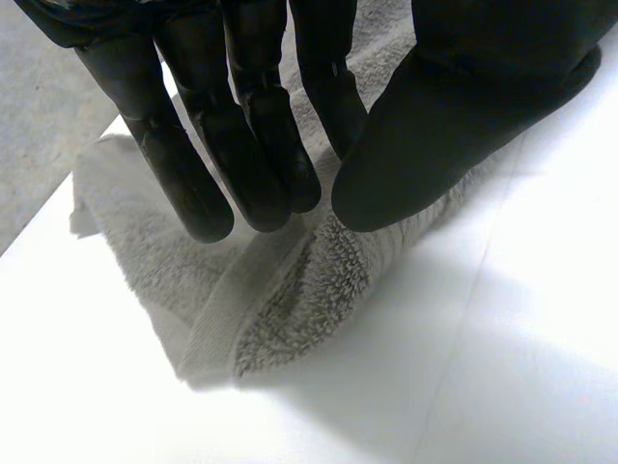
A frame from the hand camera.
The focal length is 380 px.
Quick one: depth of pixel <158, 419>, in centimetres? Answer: 17.1
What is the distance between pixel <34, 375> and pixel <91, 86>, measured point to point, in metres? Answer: 0.413
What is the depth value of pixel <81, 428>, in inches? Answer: 7.7
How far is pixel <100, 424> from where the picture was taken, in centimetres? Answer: 19.0
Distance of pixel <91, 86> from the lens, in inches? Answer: 20.3
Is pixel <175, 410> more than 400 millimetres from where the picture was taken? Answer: nope
